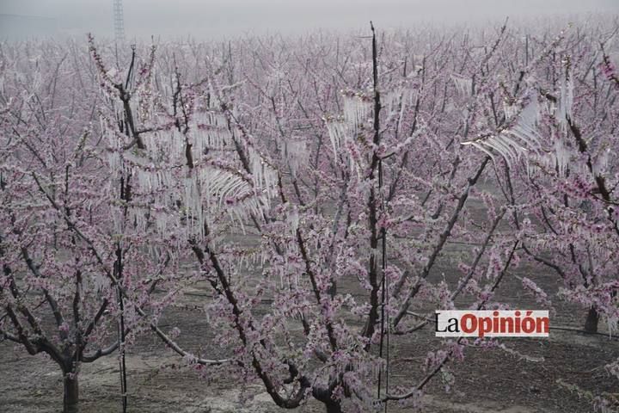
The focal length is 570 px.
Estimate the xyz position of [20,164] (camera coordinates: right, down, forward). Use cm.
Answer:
(-398, -57, 789)

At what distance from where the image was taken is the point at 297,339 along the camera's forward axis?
759 cm

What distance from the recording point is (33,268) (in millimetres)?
5516

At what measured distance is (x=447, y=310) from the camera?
4332 mm

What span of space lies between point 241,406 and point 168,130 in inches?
144

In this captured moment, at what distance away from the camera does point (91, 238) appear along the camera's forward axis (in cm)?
445

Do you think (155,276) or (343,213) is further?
(343,213)

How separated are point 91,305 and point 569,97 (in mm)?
4867

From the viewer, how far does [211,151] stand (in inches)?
165

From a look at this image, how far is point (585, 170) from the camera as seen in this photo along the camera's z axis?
9.18ft

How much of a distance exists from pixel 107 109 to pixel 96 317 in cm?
230

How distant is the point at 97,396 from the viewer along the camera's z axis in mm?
6332

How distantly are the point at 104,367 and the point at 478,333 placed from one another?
15.7ft

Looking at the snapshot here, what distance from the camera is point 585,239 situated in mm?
4121

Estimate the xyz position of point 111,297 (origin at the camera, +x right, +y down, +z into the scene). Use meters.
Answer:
(-1.65, 0.75, 4.78)

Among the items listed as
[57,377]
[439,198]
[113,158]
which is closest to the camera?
[113,158]

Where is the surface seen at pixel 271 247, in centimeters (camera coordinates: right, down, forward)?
(-26, 28, 398)

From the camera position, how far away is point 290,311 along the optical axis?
4.00 meters

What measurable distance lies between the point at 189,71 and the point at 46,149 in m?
17.4

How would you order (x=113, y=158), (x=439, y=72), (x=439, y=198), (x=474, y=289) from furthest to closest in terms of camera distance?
(x=439, y=72) → (x=439, y=198) → (x=474, y=289) → (x=113, y=158)

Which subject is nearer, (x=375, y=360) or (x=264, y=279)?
(x=375, y=360)

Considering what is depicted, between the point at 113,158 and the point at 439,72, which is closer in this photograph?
the point at 113,158

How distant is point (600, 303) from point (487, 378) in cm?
207
